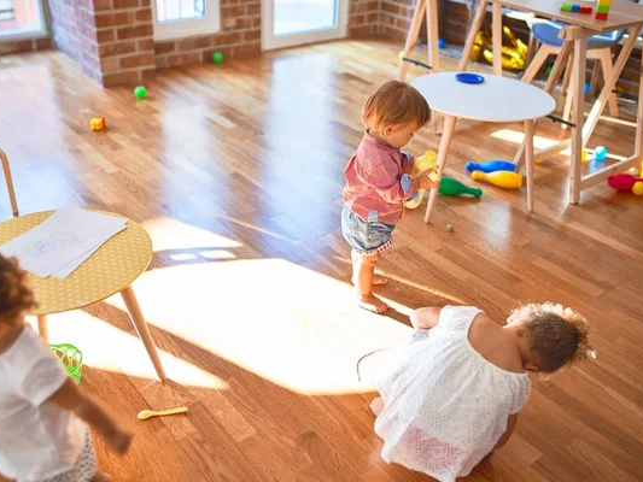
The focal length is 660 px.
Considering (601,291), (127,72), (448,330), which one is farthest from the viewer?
(127,72)

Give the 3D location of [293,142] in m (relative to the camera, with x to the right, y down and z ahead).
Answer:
(-0.14, -0.48, 3.25)

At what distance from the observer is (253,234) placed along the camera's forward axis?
2472 mm

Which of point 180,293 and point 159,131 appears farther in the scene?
point 159,131

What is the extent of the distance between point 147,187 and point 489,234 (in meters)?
1.39

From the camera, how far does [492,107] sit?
7.90 feet

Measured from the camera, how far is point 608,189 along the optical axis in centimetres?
296

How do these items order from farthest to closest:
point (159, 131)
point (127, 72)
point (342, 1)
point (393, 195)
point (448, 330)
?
point (342, 1), point (127, 72), point (159, 131), point (393, 195), point (448, 330)

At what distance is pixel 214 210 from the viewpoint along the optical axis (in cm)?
262

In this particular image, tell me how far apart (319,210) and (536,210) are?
0.90 metres

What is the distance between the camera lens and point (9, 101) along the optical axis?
3.48 m

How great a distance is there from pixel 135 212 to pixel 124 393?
0.99m

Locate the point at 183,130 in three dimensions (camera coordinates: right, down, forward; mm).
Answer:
(-683, -548, 3300)

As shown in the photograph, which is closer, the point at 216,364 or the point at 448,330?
the point at 448,330

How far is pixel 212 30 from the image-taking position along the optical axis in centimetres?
430

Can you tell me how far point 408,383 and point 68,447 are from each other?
2.37 feet

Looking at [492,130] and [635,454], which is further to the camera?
[492,130]

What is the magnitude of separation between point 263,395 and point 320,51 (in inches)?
134

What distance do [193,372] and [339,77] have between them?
2753 mm

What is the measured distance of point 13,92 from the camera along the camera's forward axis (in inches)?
142

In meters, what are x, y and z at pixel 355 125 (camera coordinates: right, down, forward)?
(0.18, -0.60, 3.47)

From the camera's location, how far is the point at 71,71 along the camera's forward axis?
3968mm

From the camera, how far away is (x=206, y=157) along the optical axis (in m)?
3.05
